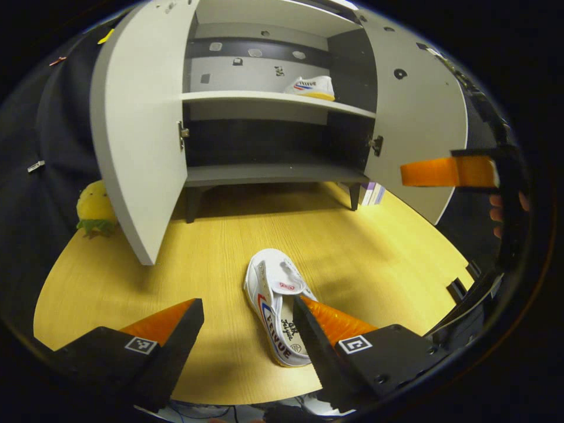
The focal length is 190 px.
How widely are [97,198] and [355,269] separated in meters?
0.605

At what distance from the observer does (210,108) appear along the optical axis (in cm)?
49.6

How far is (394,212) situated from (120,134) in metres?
0.699

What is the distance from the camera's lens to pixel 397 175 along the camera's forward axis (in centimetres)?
36.3

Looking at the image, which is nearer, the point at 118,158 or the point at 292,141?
the point at 118,158

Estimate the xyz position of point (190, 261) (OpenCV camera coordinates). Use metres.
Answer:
(-0.165, 0.107, 0.304)

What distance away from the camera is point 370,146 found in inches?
16.69

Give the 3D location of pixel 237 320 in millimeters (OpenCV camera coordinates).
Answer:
(-56, 179, 223)

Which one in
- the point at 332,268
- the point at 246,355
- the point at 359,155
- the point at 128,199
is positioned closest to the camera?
the point at 128,199

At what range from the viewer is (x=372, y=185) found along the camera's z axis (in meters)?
0.534

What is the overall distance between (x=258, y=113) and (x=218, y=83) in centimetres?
18.2

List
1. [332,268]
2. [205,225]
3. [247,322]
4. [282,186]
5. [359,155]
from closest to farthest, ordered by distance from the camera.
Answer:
1. [247,322]
2. [332,268]
3. [205,225]
4. [359,155]
5. [282,186]

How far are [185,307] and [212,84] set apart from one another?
2.108 ft

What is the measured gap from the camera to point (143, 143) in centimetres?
12.6

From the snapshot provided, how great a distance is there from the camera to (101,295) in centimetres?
17.7

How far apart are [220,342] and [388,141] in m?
0.542

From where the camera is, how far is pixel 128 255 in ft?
0.897

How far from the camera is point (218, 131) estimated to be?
522 millimetres

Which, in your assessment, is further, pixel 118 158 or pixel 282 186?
pixel 282 186

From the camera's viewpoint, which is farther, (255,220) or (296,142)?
(296,142)

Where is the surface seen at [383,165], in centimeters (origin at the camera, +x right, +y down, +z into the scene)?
(25.3, -12.4, 39.9)

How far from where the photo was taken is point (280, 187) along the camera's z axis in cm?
60.8

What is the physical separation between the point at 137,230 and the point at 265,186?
0.500m
